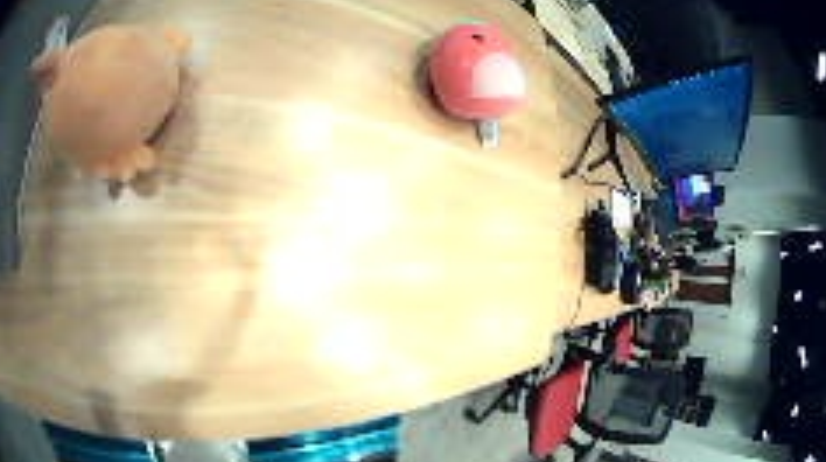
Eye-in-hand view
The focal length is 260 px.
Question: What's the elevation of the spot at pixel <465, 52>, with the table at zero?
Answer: 7.1 cm

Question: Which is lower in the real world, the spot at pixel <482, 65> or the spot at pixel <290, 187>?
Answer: the spot at pixel <290, 187>

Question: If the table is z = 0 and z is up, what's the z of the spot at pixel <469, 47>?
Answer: 7.5 cm

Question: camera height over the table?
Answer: 24.5 cm

